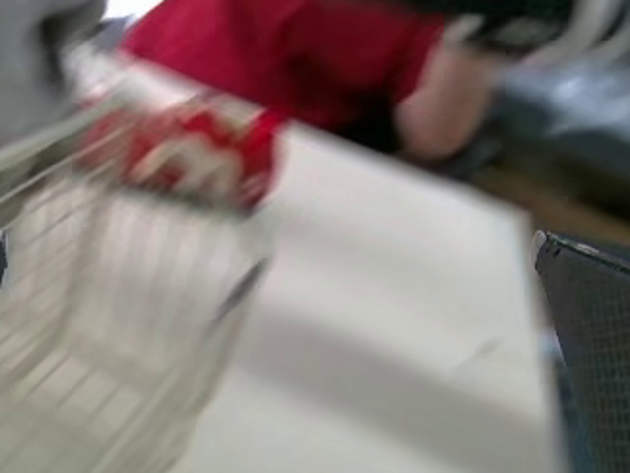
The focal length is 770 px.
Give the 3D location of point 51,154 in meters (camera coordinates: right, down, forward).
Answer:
(-0.084, -0.026, 0.236)

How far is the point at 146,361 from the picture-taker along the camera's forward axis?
1.234ft

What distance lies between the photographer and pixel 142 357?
37.8 centimetres

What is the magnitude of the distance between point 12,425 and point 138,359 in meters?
0.078

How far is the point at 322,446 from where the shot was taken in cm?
37.7

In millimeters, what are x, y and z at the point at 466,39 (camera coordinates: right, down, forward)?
(66, -88, 351)

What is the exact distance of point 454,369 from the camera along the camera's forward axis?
485mm

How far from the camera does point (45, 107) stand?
225mm

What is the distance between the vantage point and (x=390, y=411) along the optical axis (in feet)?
1.389

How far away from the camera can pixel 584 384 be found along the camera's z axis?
96 millimetres

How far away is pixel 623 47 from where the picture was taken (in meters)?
0.374

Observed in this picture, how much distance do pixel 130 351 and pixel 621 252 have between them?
0.316m

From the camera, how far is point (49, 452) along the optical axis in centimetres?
30.7

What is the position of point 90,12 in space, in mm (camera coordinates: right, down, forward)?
(-72, -72, 237)
